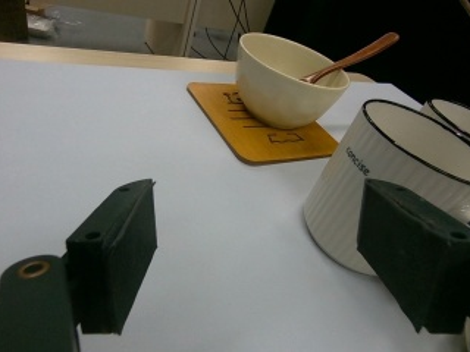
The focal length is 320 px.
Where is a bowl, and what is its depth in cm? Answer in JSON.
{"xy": [287, 101], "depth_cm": 29.7}
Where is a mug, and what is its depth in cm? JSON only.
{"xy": [400, 148], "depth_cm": 16.9}
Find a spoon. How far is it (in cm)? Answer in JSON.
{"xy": [388, 38], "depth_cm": 34.6}
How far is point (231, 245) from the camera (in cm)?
20.7
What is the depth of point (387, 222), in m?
0.09
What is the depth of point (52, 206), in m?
0.19
